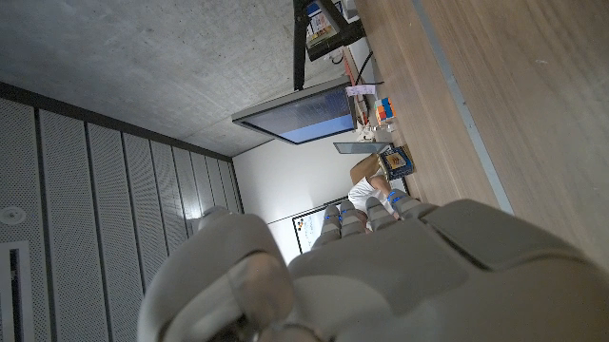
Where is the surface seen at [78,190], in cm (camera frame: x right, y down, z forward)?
(-124.2, 4.5, 115.4)

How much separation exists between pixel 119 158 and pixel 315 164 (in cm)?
165.6

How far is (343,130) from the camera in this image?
3.678 feet

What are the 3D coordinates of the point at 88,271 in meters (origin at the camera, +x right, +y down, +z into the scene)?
(-1.129, 0.428, 1.095)

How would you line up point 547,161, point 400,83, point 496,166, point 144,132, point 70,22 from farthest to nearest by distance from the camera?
1. point 144,132
2. point 70,22
3. point 400,83
4. point 496,166
5. point 547,161

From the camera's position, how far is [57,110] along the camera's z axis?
1.16 m

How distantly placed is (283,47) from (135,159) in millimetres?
1244

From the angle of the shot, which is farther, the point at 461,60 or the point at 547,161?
the point at 461,60

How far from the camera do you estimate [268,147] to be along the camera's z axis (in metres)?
2.52

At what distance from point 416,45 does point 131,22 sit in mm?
1207

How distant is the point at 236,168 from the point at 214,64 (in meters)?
1.46

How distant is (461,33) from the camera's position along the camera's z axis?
20.6 centimetres

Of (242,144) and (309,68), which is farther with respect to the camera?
(242,144)

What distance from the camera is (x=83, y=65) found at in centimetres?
103.7

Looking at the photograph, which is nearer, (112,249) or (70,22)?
(70,22)

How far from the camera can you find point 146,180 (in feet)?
4.99

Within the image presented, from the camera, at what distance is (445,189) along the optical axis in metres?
0.37

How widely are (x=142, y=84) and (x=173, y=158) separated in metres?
0.68

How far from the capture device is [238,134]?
214.5 centimetres

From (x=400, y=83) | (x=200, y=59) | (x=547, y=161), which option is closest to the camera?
(x=547, y=161)

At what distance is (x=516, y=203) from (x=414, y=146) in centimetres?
27.2

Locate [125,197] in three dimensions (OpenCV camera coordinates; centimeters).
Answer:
(-116.7, 9.3, 136.5)

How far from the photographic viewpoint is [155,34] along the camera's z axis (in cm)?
100.6
